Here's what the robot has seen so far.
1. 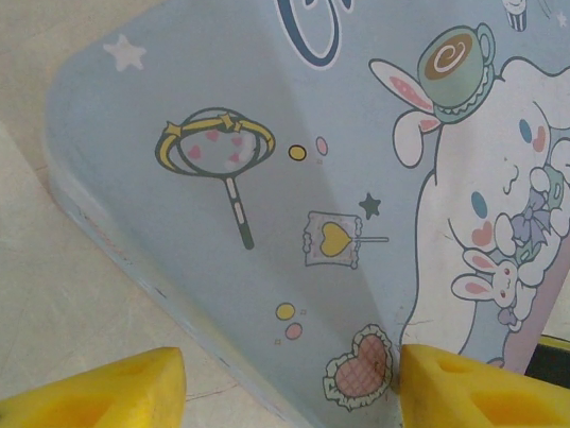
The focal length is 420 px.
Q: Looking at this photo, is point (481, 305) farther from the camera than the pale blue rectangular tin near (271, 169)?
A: Yes
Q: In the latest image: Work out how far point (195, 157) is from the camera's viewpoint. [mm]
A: 79 mm
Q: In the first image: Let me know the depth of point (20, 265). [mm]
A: 120 mm
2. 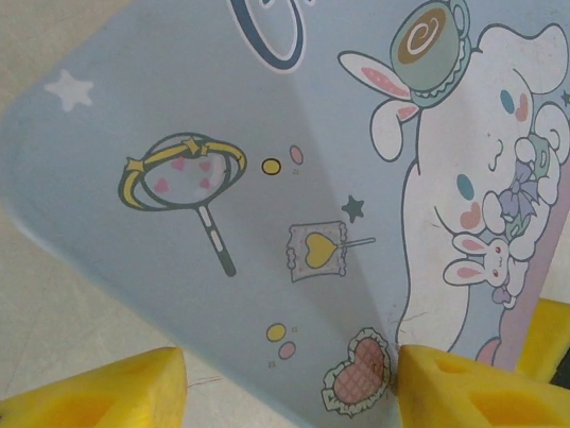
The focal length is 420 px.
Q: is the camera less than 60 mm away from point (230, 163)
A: No
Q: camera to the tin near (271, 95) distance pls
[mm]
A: 86 mm
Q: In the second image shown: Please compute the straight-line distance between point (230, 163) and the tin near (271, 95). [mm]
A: 17 mm
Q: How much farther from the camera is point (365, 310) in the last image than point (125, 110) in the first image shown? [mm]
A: 21 mm
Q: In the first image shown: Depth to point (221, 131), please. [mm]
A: 81 mm
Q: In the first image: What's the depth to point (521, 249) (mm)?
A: 122 mm
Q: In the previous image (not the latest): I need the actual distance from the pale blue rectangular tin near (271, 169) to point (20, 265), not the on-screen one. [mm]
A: 85 mm
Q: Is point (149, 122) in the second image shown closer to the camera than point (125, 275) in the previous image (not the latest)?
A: Yes
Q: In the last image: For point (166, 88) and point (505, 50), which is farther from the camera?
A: Point (505, 50)
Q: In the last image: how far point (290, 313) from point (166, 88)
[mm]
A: 51 mm
